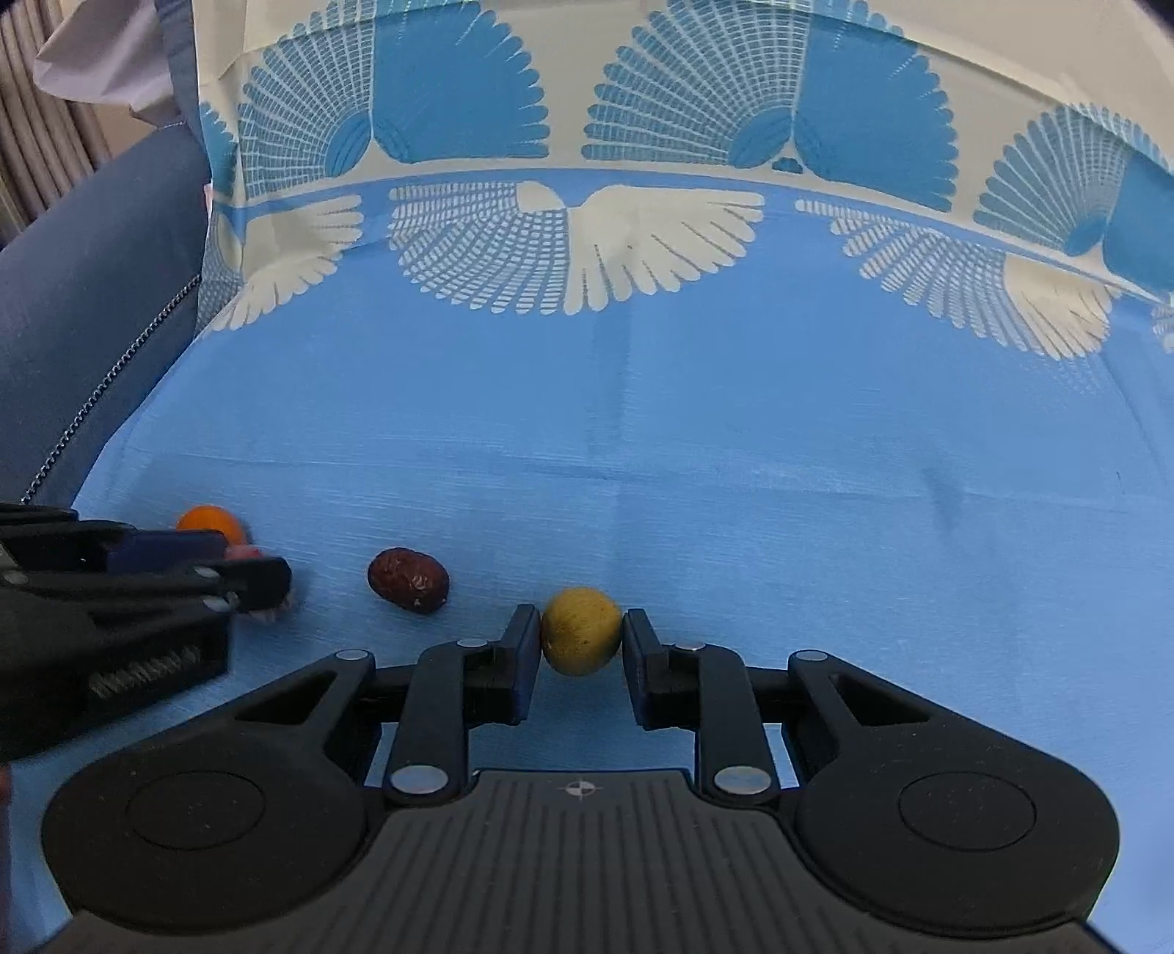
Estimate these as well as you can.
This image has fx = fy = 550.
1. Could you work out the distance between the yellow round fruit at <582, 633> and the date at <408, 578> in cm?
Around 8.4 centimetres.
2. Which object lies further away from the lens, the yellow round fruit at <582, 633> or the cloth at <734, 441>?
The cloth.
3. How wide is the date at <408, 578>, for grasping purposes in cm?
Around 2.1 centimetres.
